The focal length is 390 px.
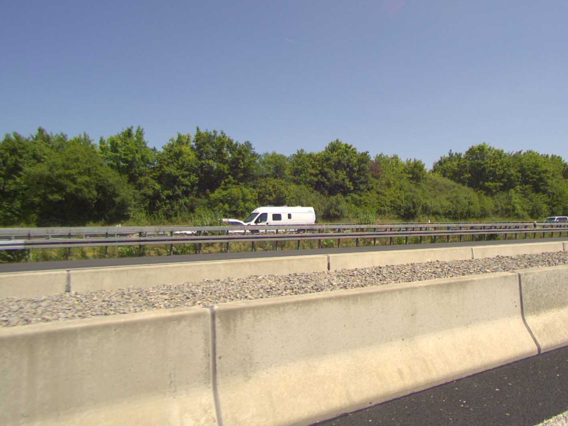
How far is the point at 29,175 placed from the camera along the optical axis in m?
44.1

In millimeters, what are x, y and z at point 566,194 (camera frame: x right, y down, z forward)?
(54576, -3415, 74092)

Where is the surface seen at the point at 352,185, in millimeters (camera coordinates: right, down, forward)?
(10239, -4052, 58478)

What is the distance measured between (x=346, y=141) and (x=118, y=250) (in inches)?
1843

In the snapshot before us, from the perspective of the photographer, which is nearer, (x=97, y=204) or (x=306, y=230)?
(x=306, y=230)

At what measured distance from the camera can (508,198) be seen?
67.6m

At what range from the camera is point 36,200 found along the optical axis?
1764 inches

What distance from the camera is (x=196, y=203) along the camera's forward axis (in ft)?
160

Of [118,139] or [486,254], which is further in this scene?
[118,139]

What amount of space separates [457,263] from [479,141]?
243ft

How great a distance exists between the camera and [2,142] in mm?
45084

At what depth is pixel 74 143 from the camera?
4545 cm

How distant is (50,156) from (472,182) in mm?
65399

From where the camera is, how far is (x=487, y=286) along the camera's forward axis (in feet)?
13.1

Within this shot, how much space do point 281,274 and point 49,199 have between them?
153 ft

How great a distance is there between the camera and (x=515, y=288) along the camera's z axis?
14.0ft

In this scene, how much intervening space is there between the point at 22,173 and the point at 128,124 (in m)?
12.9

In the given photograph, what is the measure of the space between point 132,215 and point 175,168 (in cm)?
729

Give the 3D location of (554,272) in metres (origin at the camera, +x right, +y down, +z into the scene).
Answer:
(3.29, 0.70, 4.68)

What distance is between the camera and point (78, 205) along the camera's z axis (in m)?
45.2

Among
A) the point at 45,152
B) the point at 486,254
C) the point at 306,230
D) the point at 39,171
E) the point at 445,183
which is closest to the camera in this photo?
the point at 486,254

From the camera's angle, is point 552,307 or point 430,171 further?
point 430,171

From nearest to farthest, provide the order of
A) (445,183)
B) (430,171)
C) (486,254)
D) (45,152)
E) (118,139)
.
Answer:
(486,254), (45,152), (118,139), (445,183), (430,171)
